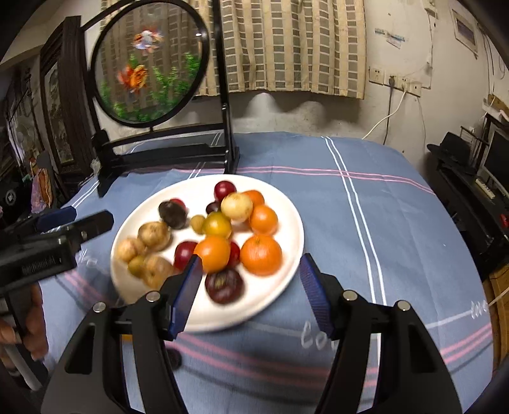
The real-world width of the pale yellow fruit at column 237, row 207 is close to 3.7 centimeters.
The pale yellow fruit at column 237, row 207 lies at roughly 22.9 centimeters from the camera.
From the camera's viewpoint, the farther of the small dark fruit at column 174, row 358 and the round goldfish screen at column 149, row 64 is the round goldfish screen.
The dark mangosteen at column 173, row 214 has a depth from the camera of 25.3 centimeters.
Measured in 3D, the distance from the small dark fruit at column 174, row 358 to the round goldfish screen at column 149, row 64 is 46.3 centimeters.
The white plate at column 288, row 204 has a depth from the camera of 26.2 centimeters.
